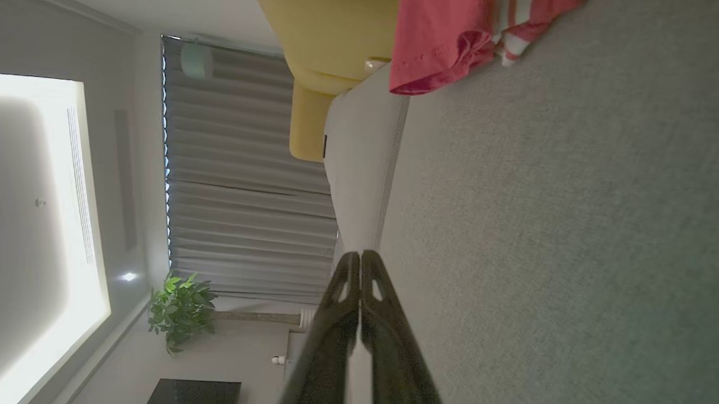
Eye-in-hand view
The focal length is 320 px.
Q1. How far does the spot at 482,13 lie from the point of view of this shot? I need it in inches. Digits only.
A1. 6.3

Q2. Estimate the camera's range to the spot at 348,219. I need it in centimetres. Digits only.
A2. 85.6

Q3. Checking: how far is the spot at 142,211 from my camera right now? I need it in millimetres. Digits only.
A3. 3739

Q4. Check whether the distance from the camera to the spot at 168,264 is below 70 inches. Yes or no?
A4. no

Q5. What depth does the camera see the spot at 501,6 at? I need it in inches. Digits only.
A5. 6.6

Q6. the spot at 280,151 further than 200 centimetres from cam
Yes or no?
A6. yes

